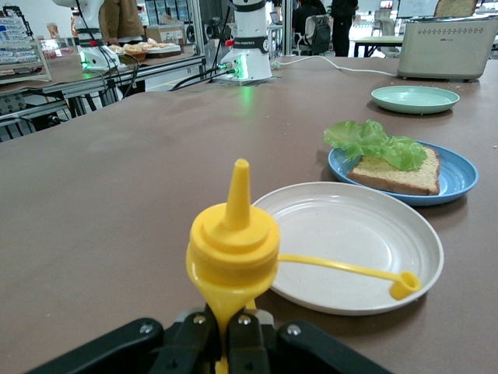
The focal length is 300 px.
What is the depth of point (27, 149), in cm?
61.5
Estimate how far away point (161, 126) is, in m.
0.704
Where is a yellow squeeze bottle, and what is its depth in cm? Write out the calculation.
Location: (232, 249)
Opposite edges: (188, 271), (278, 229)
Size in pixels = √((278 - 188)² + (271 - 229)²) = 99 px
Actual size ≈ 4.4 cm
Depth = focal length × actual size / size in pixels = 300 × 4.4 / 99 = 13.3 cm
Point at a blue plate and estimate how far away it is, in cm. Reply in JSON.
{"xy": [459, 175], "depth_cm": 42.5}
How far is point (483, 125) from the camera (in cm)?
61.9
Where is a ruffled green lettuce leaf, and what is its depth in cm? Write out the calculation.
Location: (367, 139)
Opposite edges: (324, 132), (425, 152)
Size in pixels = √((425 - 324)² + (152 - 132)²) = 103 px
Actual size ≈ 16.0 cm
Depth = focal length × actual size / size in pixels = 300 × 16.0 / 103 = 46.6 cm
